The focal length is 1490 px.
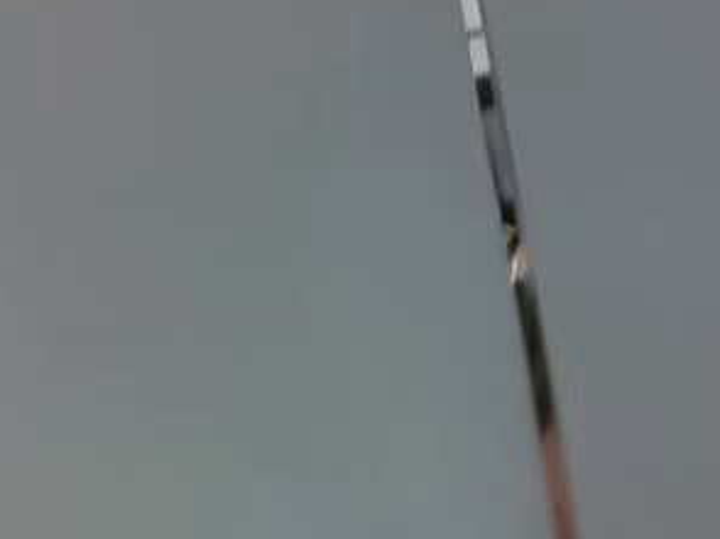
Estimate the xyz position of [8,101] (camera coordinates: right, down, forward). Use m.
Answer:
(-0.089, -0.043, 0.392)

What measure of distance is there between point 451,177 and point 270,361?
6.8cm

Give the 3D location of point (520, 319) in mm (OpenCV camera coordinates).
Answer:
(42, 13, 385)

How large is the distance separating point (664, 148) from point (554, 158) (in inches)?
1.10

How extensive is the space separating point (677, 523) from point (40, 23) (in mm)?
208

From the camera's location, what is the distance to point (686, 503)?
1.271ft

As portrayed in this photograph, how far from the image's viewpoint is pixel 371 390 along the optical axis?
39.2 centimetres

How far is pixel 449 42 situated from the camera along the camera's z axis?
374 millimetres

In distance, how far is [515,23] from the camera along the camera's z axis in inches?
14.56

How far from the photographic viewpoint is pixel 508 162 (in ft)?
1.237

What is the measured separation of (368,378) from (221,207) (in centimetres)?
5.8

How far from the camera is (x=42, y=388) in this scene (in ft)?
1.328

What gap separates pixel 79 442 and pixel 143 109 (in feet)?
0.297

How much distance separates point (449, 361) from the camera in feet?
1.277

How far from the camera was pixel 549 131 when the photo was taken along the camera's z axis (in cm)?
37.4

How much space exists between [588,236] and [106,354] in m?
0.130

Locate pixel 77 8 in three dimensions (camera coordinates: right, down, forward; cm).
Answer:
(-7.0, -6.5, 38.4)

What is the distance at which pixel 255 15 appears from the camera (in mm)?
378
